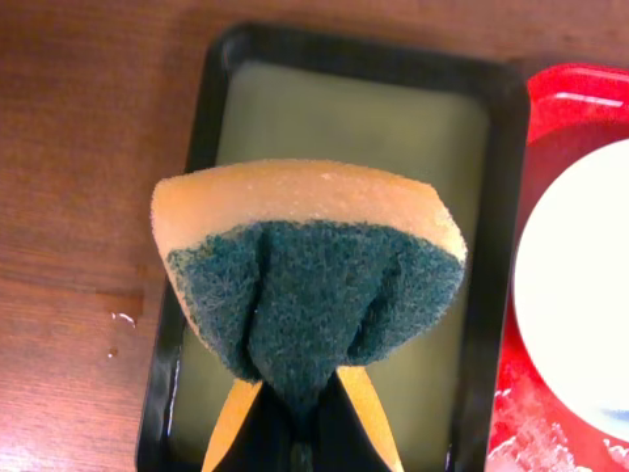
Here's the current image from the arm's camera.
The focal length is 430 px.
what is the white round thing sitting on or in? a red tray
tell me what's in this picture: a gripper holds a bent orange and dark green sponge over a black-rimmed tray on a wooden table, with a white round item and something red off to the right.
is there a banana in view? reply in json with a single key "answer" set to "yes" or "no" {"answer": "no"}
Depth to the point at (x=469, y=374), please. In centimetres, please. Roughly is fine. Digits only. 26
